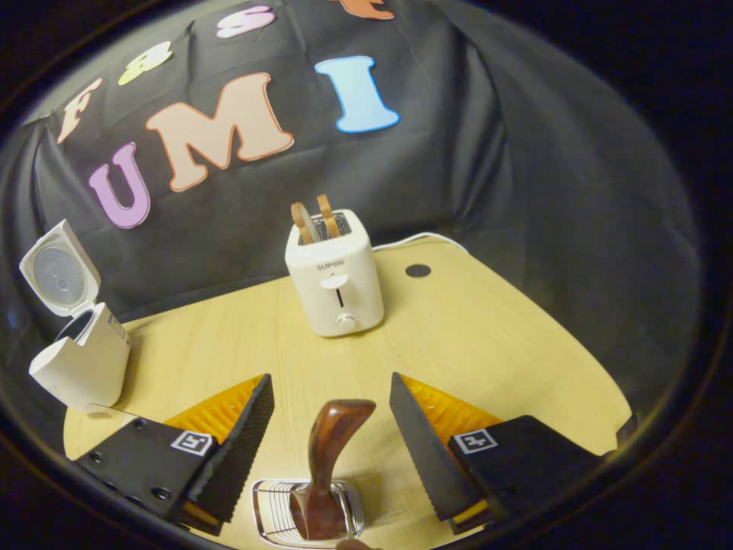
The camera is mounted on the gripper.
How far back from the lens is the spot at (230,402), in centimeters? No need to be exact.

Roughly 10 centimeters

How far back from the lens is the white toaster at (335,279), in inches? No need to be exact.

Roughly 13 inches

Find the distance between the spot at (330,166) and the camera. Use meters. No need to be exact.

Roughly 0.57 meters

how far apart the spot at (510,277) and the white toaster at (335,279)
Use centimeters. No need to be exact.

Roughly 77 centimeters

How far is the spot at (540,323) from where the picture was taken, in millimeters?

Roughly 331 millimeters

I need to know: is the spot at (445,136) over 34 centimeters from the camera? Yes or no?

Yes

